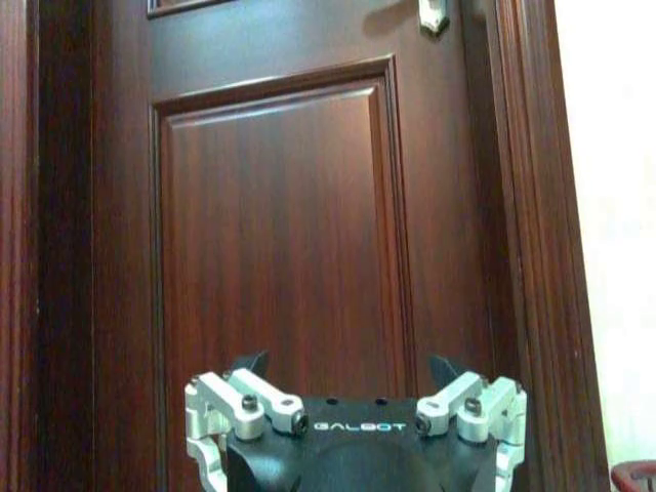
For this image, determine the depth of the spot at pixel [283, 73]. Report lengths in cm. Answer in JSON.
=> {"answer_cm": 60.2}
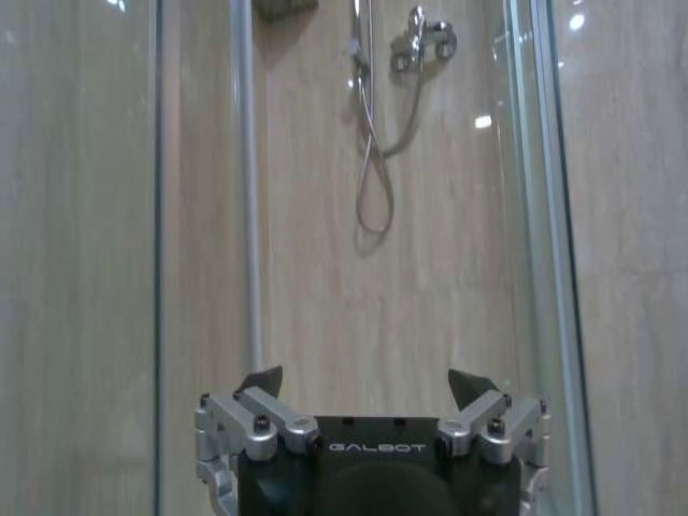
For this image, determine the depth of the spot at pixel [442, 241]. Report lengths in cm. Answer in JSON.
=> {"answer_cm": 103.3}
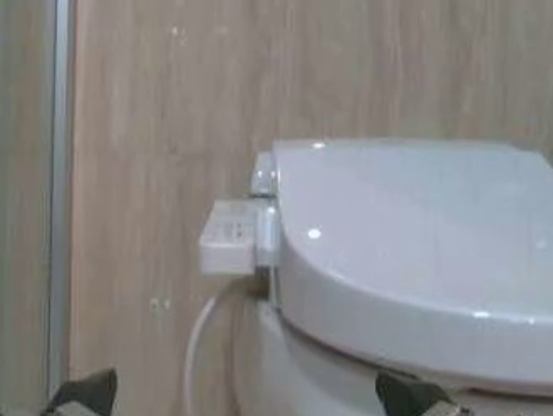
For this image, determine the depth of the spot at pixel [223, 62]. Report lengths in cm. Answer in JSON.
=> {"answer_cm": 106.0}
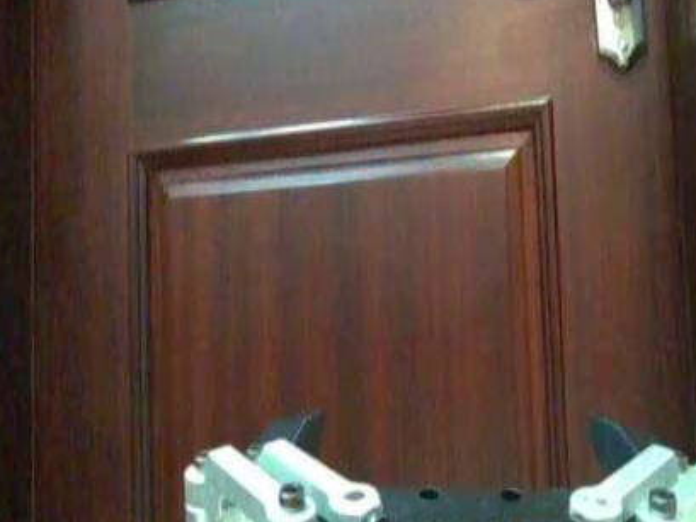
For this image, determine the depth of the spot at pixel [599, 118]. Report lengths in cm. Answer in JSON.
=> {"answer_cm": 51.7}
